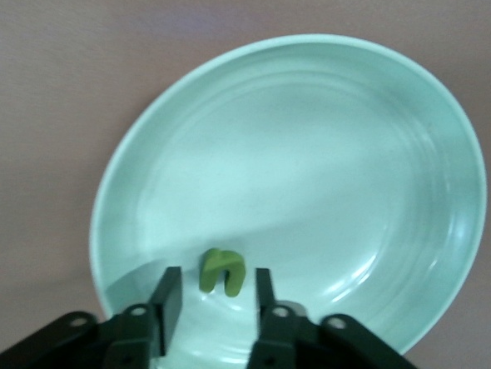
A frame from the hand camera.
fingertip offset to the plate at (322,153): 2 in right, 3 in up, 0 in forward.
